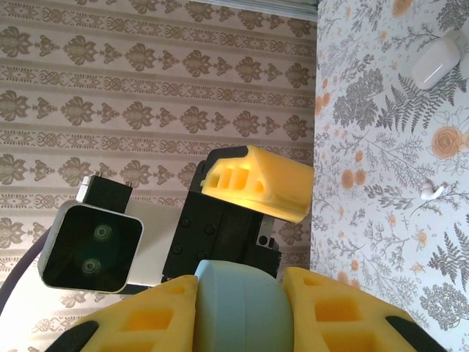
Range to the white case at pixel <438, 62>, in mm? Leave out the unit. 351
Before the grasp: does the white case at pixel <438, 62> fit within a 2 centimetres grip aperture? no
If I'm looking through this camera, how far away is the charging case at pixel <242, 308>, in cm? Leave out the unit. 7.2
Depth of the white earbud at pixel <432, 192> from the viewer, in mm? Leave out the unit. 368
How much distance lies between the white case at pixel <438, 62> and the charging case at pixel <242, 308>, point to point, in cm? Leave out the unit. 41.3
